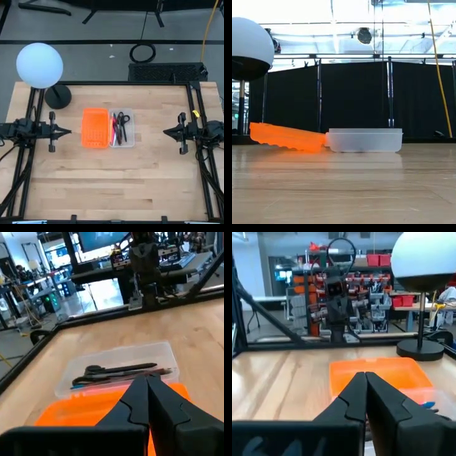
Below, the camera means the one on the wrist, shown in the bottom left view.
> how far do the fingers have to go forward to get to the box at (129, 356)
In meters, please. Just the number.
0.312
